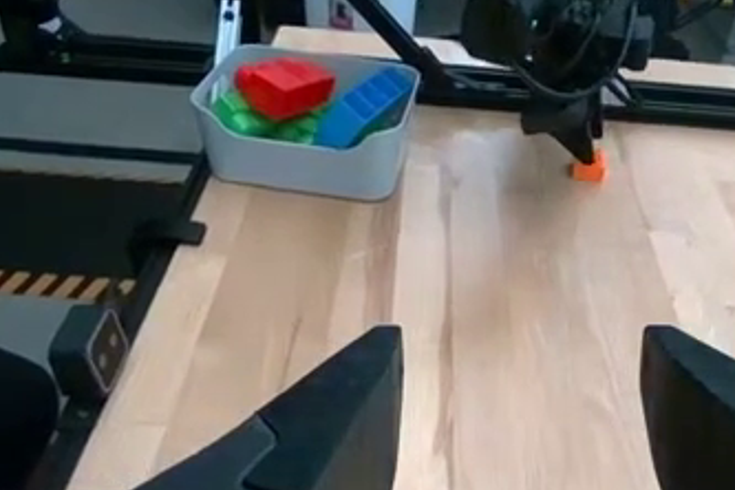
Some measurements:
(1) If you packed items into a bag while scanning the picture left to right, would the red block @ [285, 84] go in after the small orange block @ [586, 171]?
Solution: no
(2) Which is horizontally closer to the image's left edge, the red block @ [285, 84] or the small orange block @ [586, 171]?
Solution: the red block
